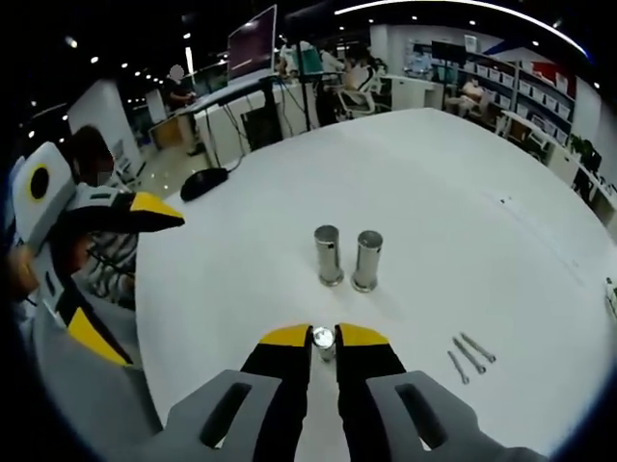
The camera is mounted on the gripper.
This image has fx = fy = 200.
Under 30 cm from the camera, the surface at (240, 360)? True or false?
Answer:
True
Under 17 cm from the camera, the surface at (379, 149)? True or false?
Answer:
False
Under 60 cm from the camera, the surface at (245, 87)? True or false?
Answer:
True
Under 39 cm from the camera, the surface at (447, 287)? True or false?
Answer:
True
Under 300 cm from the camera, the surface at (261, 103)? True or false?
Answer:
True
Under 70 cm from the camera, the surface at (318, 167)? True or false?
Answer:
True
